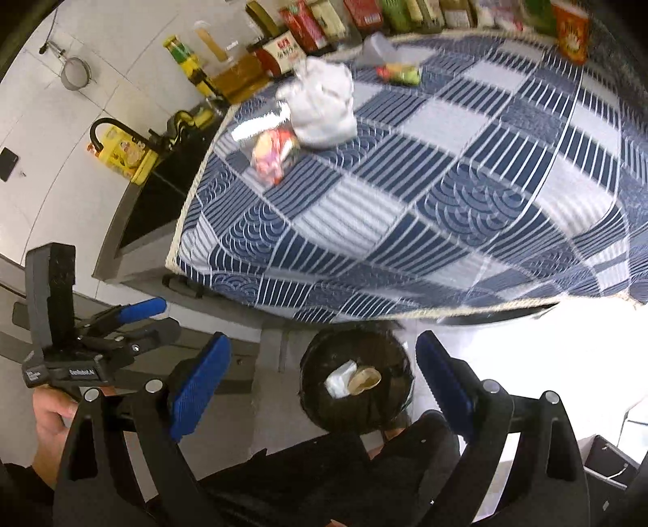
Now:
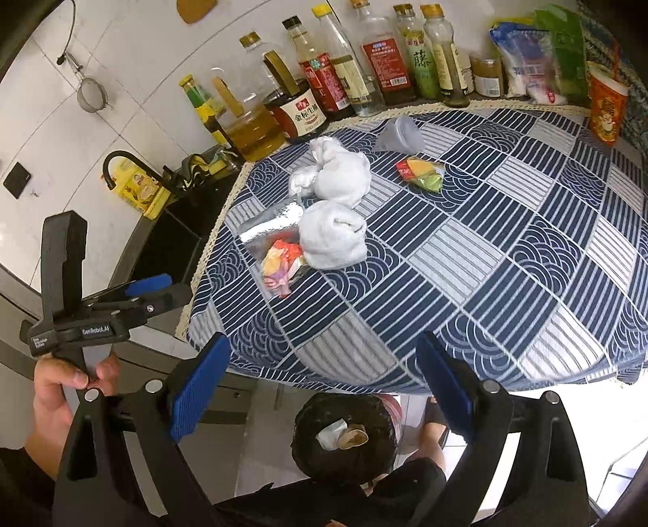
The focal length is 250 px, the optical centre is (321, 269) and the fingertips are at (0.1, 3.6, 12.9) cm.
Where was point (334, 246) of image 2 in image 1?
[324, 111]
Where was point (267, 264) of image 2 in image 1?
[259, 147]
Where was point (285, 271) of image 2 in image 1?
[277, 152]
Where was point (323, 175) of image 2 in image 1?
[307, 82]
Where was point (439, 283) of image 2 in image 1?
[432, 142]
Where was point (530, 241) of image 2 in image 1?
[513, 112]
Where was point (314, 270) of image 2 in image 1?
[306, 152]
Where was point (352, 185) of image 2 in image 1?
[336, 85]
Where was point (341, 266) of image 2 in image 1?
[333, 140]
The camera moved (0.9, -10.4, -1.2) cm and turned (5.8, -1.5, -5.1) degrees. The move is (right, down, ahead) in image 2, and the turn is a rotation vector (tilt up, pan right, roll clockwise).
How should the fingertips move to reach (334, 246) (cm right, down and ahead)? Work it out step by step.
In image 1: (324, 111)
Lens distortion: too large to triangulate
Depth by eye ≈ 22.3 cm
Right of the camera = (x − centre x) × depth / focal length = (334 − 321) × 22.3 / 250 = 1.2 cm
Down from the camera = (y − centre y) × depth / focal length = (246 − 269) × 22.3 / 250 = -2.1 cm
From the fingertips = (right, down, depth) − fingertips = (1.2, -2.1, 22.3) − (0.1, 3.6, 12.9) = (1.1, -5.7, 9.4) cm
Between the fingers? no
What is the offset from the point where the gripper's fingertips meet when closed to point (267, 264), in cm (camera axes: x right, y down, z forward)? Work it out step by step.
In image 1: (259, 147)
Lens distortion: too large to triangulate
Depth by eye ≈ 26.2 cm
Right of the camera = (x − centre x) × depth / focal length = (267 − 321) × 26.2 / 250 = -5.7 cm
Down from the camera = (y − centre y) × depth / focal length = (264 − 269) × 26.2 / 250 = -0.5 cm
From the fingertips = (right, down, depth) − fingertips = (-5.7, -0.5, 26.2) − (0.1, 3.6, 12.9) = (-5.8, -4.1, 13.3) cm
Between the fingers? no
